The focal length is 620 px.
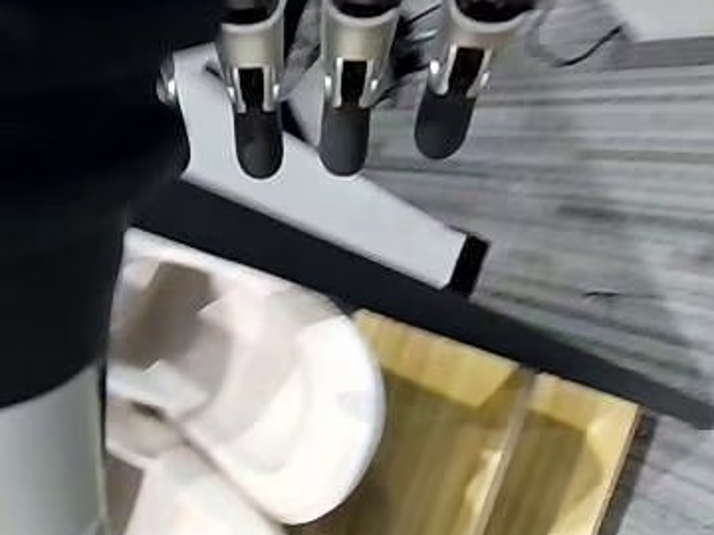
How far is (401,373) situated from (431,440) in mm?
51

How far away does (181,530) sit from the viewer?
0.282 metres

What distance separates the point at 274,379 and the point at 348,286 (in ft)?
0.184

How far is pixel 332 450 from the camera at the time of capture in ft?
0.831

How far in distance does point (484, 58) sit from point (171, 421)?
23.8cm

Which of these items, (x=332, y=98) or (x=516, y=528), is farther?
(x=516, y=528)

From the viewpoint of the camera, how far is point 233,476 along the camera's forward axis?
0.279m

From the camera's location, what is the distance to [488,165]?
85.7 centimetres

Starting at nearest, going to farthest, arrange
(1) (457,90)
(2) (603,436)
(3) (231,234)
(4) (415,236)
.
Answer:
1. (1) (457,90)
2. (3) (231,234)
3. (2) (603,436)
4. (4) (415,236)

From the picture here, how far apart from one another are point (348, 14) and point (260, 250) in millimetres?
104

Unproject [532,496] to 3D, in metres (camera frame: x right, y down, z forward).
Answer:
(0.149, 0.201, 0.586)

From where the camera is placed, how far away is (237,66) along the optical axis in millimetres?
150

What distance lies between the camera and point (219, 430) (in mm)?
292

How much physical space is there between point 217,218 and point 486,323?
0.576 feet

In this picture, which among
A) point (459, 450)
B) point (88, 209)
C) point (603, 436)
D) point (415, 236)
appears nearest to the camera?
point (88, 209)

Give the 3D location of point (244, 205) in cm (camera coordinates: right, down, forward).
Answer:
(-4.0, -2.3, 22.3)

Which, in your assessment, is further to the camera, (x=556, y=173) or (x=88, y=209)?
(x=556, y=173)

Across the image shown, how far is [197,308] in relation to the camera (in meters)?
0.331

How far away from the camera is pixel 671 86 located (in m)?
0.746

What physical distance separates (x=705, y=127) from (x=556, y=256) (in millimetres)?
180

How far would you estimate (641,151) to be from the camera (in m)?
0.745

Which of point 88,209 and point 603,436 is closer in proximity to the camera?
point 88,209

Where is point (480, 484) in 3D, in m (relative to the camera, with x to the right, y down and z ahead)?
(0.079, 0.142, 0.431)
